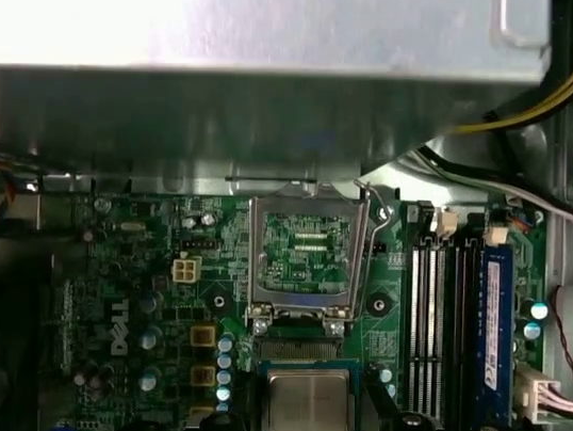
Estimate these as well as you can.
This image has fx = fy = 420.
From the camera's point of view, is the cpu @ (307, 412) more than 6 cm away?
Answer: Yes
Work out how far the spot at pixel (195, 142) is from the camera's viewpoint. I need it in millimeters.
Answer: 114 mm
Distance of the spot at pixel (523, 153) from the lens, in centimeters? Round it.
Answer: 21 cm
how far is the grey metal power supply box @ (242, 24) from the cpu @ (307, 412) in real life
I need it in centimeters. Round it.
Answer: 13 cm
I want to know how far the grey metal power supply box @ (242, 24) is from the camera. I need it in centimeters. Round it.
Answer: 6 cm
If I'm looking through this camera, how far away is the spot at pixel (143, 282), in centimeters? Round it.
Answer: 20 cm
